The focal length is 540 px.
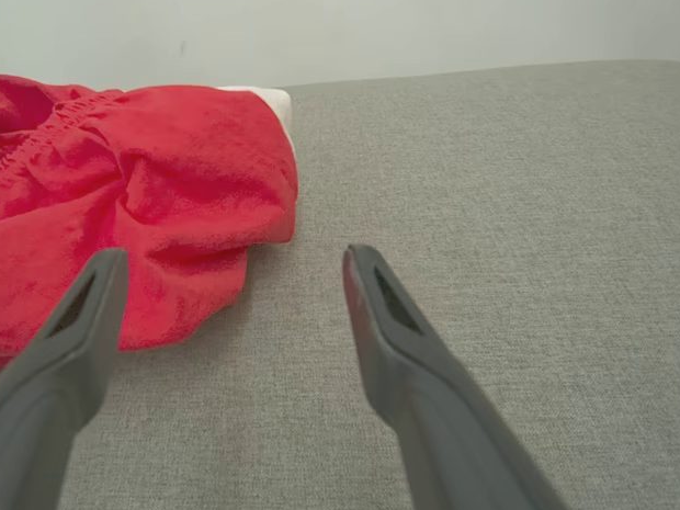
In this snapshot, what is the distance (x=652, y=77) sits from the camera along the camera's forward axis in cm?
46.2

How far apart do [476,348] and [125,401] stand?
145 mm

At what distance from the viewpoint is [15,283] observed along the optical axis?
177 millimetres

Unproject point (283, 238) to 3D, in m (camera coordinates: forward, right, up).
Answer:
(0.242, -0.026, 0.008)

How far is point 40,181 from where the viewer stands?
0.678ft

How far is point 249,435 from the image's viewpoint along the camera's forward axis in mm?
201

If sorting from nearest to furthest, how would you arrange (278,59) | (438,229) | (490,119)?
(438,229) < (490,119) < (278,59)

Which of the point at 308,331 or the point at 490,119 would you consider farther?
the point at 490,119

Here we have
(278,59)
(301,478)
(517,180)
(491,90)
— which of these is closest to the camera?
(301,478)

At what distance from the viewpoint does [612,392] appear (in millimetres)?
214

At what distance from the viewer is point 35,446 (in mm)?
65

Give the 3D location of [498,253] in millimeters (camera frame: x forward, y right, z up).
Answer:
(269, 74, 1)

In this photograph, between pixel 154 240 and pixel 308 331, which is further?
pixel 308 331

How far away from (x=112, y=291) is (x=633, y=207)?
0.280 m

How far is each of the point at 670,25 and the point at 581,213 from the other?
493 millimetres

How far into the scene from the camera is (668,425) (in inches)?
8.09

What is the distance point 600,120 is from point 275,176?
0.259 metres

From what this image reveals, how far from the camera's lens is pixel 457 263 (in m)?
0.264

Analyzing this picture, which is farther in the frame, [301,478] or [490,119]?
[490,119]

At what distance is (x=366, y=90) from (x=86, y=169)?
285 mm

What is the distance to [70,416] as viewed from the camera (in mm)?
78

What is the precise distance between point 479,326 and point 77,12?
59.4 cm

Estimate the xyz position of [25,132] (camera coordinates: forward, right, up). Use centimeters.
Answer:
(23.8, -15.1, 6.0)
